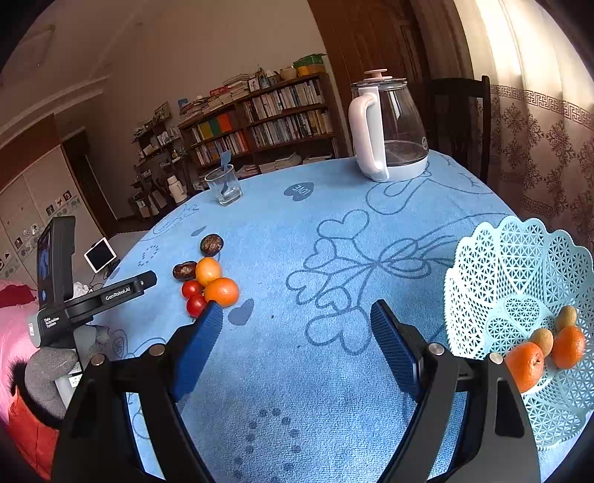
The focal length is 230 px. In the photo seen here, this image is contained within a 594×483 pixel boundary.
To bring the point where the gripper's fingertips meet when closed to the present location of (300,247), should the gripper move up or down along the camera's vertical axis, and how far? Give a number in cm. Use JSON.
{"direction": "up", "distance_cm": 3.1}

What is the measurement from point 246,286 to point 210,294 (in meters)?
0.049

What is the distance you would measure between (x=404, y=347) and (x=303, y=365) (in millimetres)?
122

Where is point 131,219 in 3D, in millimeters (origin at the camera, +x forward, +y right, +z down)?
(3630, -3213, -468)

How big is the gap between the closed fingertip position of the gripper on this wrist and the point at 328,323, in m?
0.085

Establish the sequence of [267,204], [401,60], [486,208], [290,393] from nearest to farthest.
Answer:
[290,393] < [486,208] < [267,204] < [401,60]

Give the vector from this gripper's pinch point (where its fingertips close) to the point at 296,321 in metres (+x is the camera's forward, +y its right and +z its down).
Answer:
(0.084, 0.000, 0.039)

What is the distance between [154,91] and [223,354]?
3184 millimetres

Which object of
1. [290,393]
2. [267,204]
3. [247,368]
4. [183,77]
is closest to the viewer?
[290,393]

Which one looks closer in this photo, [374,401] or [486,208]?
[374,401]

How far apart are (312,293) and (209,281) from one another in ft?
0.439

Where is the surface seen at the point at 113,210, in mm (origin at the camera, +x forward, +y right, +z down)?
(3907, -4073, -728)

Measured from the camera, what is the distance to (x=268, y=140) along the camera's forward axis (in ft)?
6.263

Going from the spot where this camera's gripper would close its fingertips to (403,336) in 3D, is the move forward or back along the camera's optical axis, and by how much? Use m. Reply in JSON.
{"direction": "back", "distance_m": 0.049}

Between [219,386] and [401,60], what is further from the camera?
[401,60]

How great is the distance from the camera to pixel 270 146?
75.05 inches

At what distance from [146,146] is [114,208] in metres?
2.374

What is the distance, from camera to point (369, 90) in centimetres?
29.3

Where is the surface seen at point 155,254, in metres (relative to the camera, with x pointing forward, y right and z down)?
(0.402, -0.283, 0.022)

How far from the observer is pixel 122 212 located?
378.7cm

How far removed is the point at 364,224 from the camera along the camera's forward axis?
29.5 centimetres

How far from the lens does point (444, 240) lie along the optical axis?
0.229 m

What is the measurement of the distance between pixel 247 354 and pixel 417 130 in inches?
16.67

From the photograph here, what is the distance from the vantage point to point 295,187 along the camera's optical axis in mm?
459

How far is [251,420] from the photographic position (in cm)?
14.1

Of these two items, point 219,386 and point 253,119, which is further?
point 253,119

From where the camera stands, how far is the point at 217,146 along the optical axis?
2117 mm
